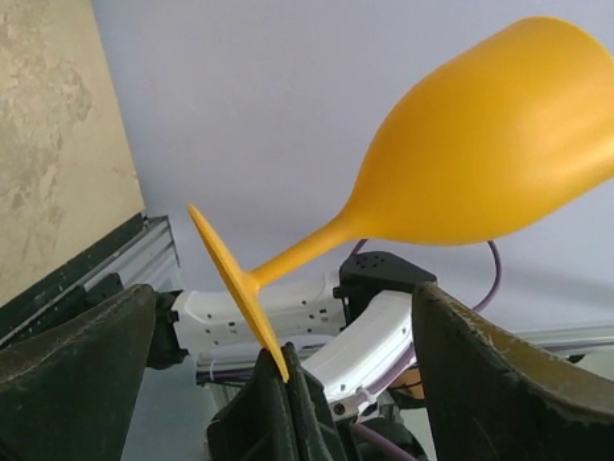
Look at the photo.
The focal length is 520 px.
<question>What's the depth of the spot at pixel x=526, y=303 in this frame? In cm, please. Leave out the unit.</question>
<answer>84.5</answer>
<question>whether the spot at pixel x=411, y=226 is farther from the viewer than the spot at pixel x=575, y=410
Reply YES or NO.</question>
<answer>YES</answer>
<question>What's the camera depth reading for the spot at pixel x=424, y=359? In cm, please. Leave out the unit.</question>
<answer>13.5</answer>
<question>Estimate the distance that separates the spot at pixel x=411, y=226 and the spot at pixel x=526, y=303. In cm, please. Leave out the unit.</question>
<answer>73.0</answer>
<question>From where the camera sits, does the spot at pixel x=25, y=333 lie nearer than the spot at pixel x=337, y=82? Reply YES or NO.</question>
<answer>YES</answer>
<question>How far are the spot at pixel x=337, y=82 and the spot at pixel x=25, y=333 from each other? In cm, please. Leave out the unit.</question>
<answer>54.0</answer>
<question>How far off is the spot at pixel x=20, y=1 from whoever took this picture? In cm, please. Leave out the unit.</question>
<answer>61.1</answer>
